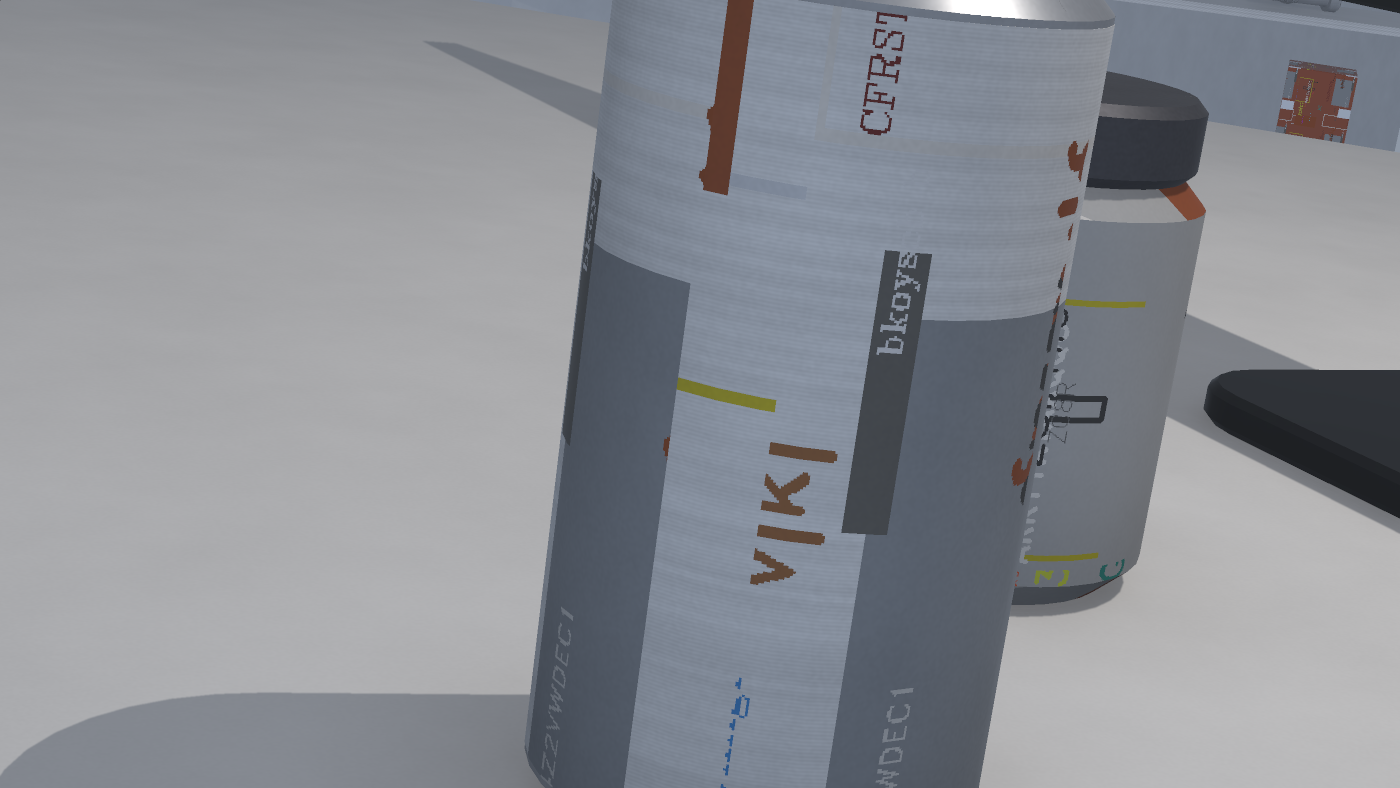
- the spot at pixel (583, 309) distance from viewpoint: 29.9 cm.
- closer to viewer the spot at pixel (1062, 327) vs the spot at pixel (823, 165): The spot at pixel (823, 165).
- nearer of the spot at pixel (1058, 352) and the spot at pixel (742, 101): The spot at pixel (742, 101).
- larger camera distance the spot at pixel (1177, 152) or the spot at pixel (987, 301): The spot at pixel (1177, 152).
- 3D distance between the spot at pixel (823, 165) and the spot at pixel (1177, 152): 15.1 cm.
